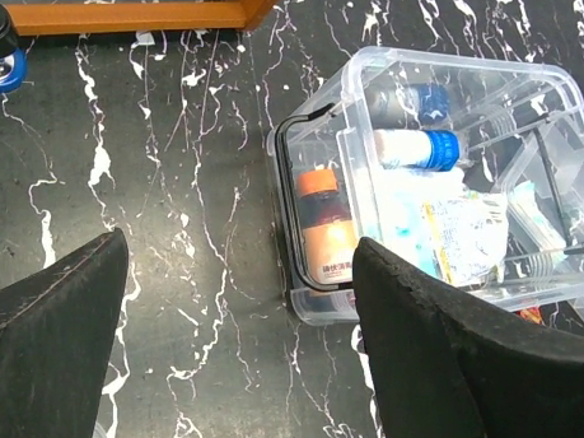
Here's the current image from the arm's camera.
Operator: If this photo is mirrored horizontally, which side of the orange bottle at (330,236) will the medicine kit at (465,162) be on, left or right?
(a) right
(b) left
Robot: (b)
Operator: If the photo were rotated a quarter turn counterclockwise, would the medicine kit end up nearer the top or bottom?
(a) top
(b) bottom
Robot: (a)
